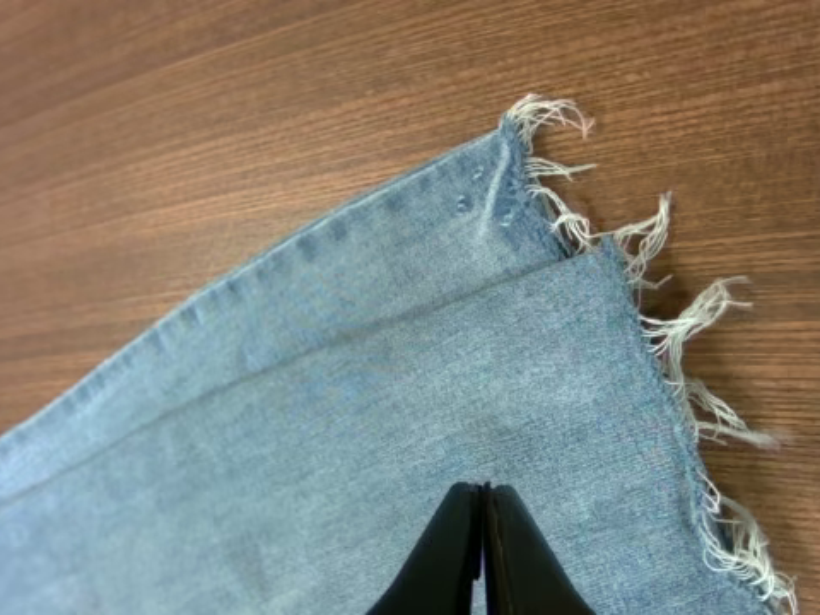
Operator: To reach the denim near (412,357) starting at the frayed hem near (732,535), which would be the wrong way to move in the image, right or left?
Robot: Right.
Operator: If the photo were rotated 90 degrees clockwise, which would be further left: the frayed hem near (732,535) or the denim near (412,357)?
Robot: The frayed hem.
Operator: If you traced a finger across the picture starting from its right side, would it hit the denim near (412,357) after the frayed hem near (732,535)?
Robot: Yes.
